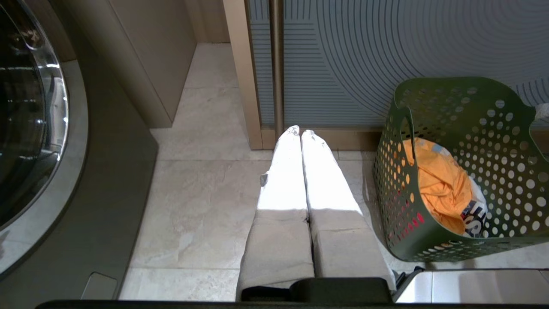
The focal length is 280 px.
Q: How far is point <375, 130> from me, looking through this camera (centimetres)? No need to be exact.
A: approx. 84 cm
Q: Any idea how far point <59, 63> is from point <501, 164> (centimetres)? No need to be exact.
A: approx. 94 cm
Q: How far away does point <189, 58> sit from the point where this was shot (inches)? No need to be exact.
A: approx. 47 in
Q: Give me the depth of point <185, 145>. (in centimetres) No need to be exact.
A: approx. 98 cm
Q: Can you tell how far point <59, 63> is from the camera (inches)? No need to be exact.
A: approx. 19 in
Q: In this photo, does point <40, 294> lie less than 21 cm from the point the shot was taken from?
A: no
